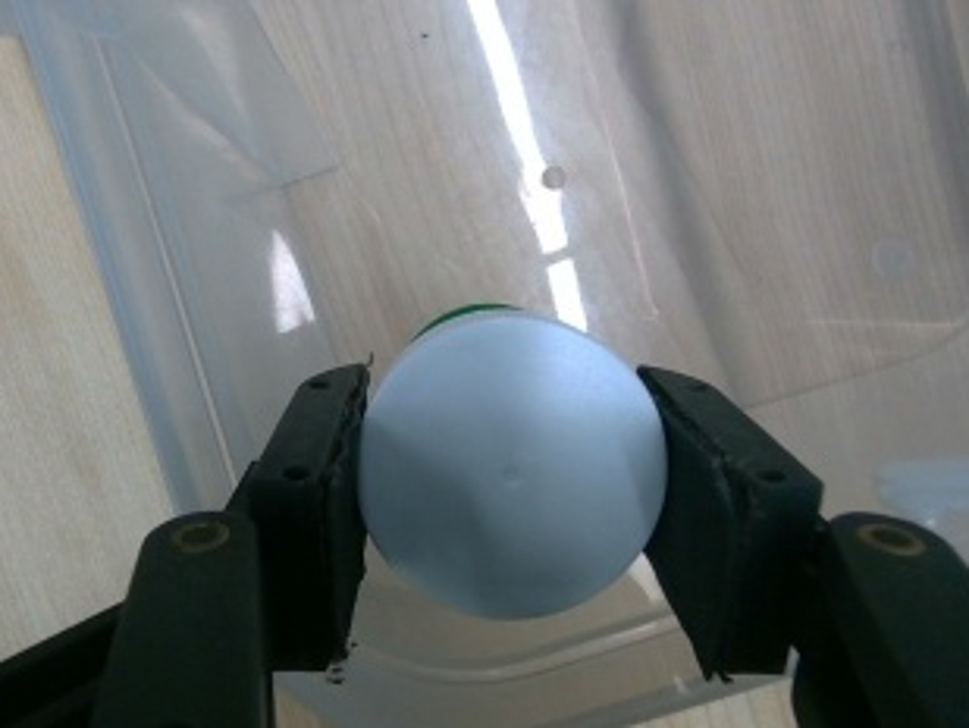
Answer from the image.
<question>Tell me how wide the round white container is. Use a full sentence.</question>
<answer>To fit around the round white container, the fingers should spread 3.9 cm.</answer>
